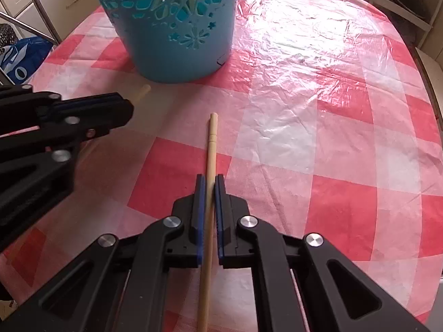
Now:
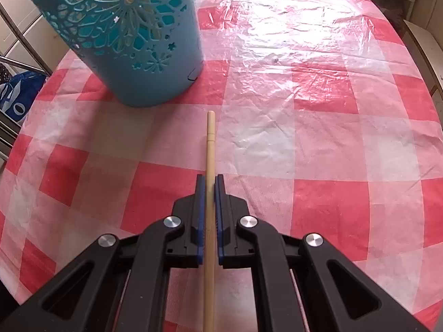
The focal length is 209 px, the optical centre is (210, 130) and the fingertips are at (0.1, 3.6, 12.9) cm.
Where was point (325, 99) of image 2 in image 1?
[344, 104]
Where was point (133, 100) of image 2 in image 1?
[156, 73]
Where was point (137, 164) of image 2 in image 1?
[154, 140]
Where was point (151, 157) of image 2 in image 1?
[170, 134]
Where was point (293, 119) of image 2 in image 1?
[315, 118]
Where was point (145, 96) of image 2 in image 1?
[171, 71]
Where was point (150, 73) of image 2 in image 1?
[184, 48]
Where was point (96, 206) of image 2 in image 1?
[102, 180]
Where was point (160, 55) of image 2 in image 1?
[199, 32]
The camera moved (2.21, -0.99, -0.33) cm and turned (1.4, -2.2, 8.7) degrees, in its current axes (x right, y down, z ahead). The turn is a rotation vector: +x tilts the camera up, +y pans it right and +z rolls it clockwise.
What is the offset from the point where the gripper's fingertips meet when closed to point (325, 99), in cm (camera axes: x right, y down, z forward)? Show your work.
Match in image 1: (344, 104)
Lens distortion: too large to triangulate
Depth by eye: about 14.5 cm
Right of the camera: about 9.0 cm
Down from the camera: about -2.5 cm
From the fingertips = (right, down, depth) - fingertips = (9.0, -2.5, 14.5) - (0.1, 3.6, 12.9) = (8.9, -6.1, 1.6) cm
Between the fingers? no
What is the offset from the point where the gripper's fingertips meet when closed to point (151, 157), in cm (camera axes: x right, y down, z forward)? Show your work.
Match in image 1: (170, 134)
Lens distortion: small
Without the rotation = (170, 134) rotated by (-1.4, 2.2, -8.7) degrees = (180, 144)
Parallax in x = 180 - 151 = 29 px
Pixels from centre = 180 - 210 = -30 px
Depth = (focal length * move right - pixels from centre * move ahead) / parallax = (209 * 2.21 - (-30) * (-0.33)) / 29 = (461.89 - 9.9) / 29 = 451.99 / 29 = 15.6 cm
Right of the camera: about -4.6 cm
Down from the camera: about 2.1 cm
From the fingertips = (right, down, depth) - fingertips = (-4.6, 2.1, 15.6) - (0.1, 3.6, 12.9) = (-4.7, -1.5, 2.7) cm
Between the fingers? no
